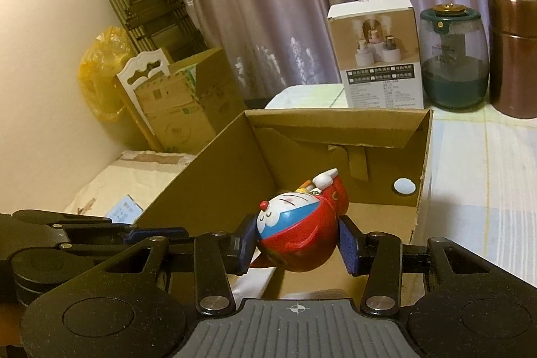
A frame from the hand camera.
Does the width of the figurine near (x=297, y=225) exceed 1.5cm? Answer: yes
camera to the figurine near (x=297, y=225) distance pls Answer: 11.8cm
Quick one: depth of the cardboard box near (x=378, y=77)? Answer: 42.0cm
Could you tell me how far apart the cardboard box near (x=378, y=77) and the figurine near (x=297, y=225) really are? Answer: 36.0cm
